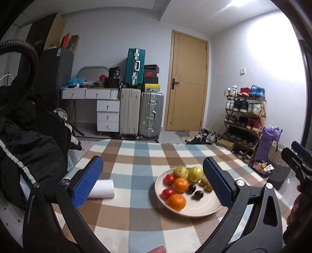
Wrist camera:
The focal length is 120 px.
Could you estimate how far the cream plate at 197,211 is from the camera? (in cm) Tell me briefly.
The cream plate at 197,211 sits 20.8 cm from the camera.

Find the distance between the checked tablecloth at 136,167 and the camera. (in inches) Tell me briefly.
From where the picture was taken, the checked tablecloth at 136,167 is about 15.4 in away.

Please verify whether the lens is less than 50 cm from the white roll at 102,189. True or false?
true

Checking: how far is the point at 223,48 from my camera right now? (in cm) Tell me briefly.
From the lens, the point at 223,48 is about 186.6 cm away.

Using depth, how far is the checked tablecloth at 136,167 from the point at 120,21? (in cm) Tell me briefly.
The 3D distance between the checked tablecloth at 136,167 and the point at 120,21 comes to 270.3 cm.

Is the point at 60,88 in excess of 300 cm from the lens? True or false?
false

